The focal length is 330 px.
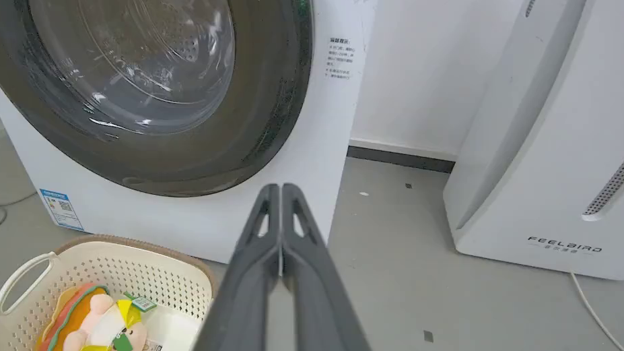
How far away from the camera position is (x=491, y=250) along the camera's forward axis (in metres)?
0.761

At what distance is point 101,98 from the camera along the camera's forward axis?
487 millimetres

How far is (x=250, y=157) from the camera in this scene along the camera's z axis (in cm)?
43.9

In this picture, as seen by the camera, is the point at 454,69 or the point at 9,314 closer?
the point at 9,314

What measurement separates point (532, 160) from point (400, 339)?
0.390 m

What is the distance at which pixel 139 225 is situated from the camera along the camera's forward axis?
2.045 feet

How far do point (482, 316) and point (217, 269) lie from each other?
52.8 cm

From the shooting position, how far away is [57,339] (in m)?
0.447

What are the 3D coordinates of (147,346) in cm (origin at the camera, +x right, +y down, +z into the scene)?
(-27.2, 28.5, 51.8)

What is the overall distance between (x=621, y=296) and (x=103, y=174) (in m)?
1.051

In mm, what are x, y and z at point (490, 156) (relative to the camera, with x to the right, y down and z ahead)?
(344, -37, 682)

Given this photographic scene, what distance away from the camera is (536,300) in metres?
0.718

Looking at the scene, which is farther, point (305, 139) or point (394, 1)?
point (394, 1)

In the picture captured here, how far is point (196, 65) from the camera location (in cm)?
45.5

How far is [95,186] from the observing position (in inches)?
22.68

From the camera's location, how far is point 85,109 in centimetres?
47.3

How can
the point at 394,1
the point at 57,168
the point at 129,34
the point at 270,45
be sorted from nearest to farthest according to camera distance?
the point at 270,45
the point at 129,34
the point at 57,168
the point at 394,1

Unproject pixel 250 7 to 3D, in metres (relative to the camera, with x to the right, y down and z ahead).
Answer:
(-0.066, -0.178, 0.343)

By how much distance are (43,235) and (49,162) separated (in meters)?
0.253

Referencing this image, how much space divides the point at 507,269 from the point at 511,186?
0.785ft

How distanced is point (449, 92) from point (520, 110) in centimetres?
32.3

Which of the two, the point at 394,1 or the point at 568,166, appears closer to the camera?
the point at 568,166

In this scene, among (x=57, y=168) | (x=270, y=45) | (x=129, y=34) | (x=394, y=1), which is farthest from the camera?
(x=394, y=1)
